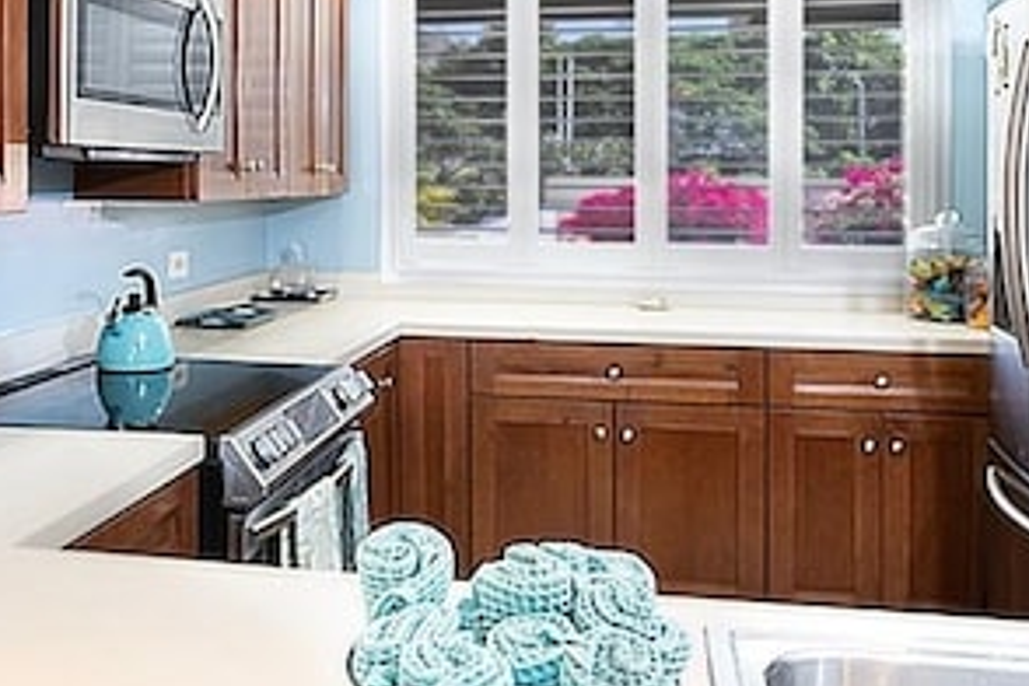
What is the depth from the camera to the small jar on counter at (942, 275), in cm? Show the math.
Opposite edges: (947, 210), (947, 324)
True size parallel to the image plane ≈ 33.6 cm
Size in the image = 324 − 210 = 114 px
Focal length ≈ 1450 px
Depth = focal length × true size ÷ size in the image = 1450 × 33.6 ÷ 114 = 427.4 cm
